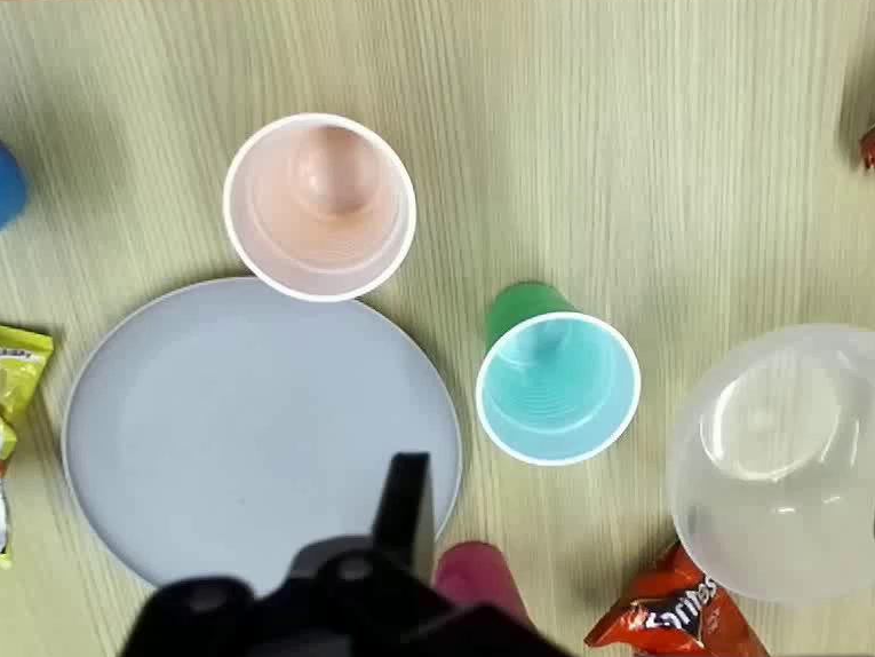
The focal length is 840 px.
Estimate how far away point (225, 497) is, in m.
0.592
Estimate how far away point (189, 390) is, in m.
0.559
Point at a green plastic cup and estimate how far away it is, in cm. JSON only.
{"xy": [561, 365], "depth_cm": 56.1}
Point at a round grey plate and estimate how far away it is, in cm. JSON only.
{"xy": [255, 394], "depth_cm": 56.5}
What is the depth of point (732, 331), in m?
0.588
